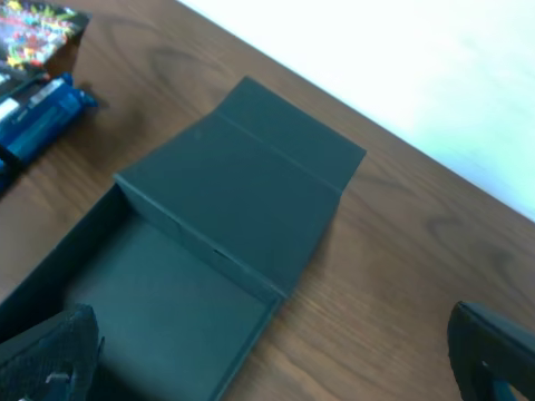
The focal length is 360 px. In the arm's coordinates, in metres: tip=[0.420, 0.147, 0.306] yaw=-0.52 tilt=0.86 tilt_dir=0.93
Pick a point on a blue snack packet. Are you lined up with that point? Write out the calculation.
Blue snack packet: pixel (29, 118)
Going straight down, the gripper lands at: (227, 353)
Offset right in the image ~ -0.237 m
Offset up in the image ~ 0.241 m
Image right, in the arm's axes = (cos(yaw), sin(yaw)) = (cos(-0.52), sin(-0.52)) = (0.868, -0.497)
Image up, in the arm's axes = (-sin(yaw), cos(yaw)) = (0.497, 0.868)
Move = offset right * image right + offset up * image up = -0.237 * (0.868, -0.497) + 0.241 * (0.497, 0.868) = (-0.086, 0.327) m
Goal = tip + move = (0.420, 0.147) + (-0.086, 0.327) = (0.334, 0.474) m
Length of the move = sqrt((-0.086)**2 + 0.327**2) = 0.338 m
Lined up (within 0.02 m)? 0.338 >= 0.02, so no
